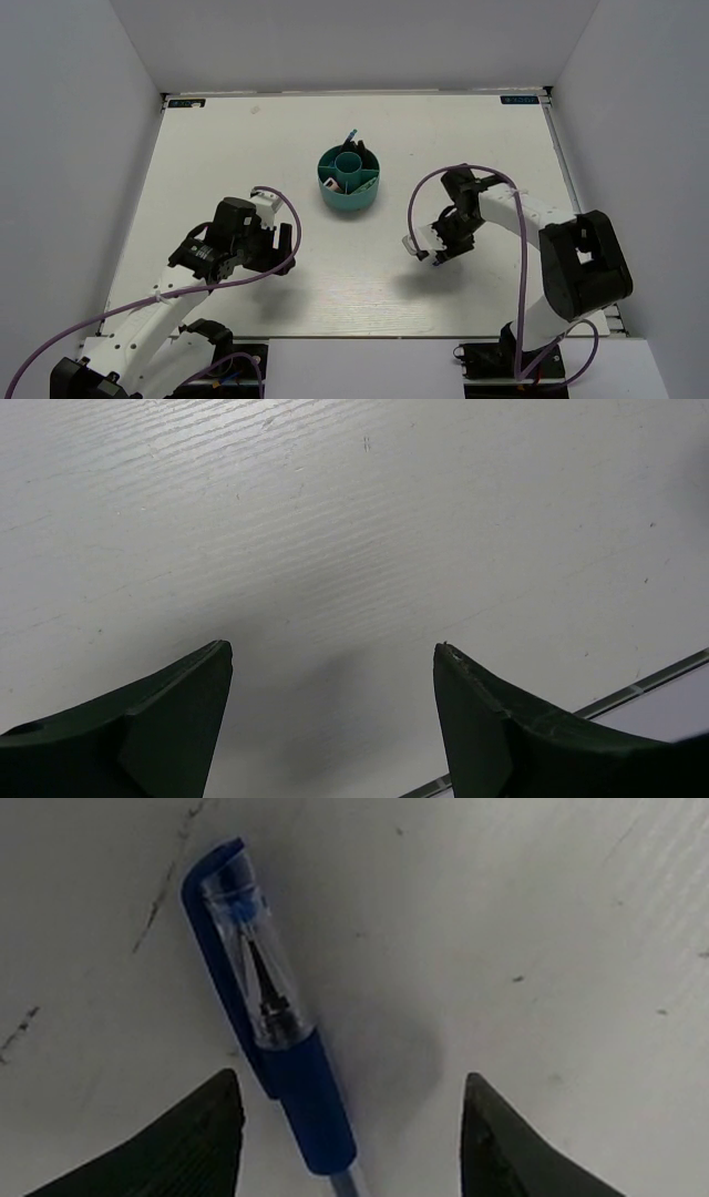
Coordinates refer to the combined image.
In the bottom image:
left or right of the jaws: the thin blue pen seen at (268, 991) Left for the thin blue pen seen at (268, 991).
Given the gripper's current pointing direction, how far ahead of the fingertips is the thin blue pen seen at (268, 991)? Approx. 9 mm.
